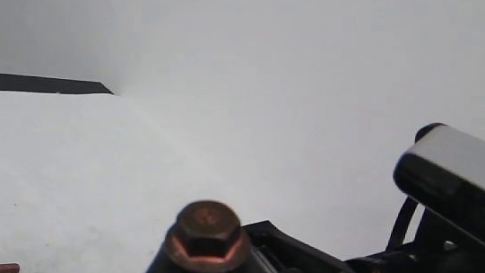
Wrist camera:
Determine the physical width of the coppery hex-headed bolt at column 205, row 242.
about 2 cm

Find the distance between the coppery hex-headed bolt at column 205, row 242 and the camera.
about 9 cm

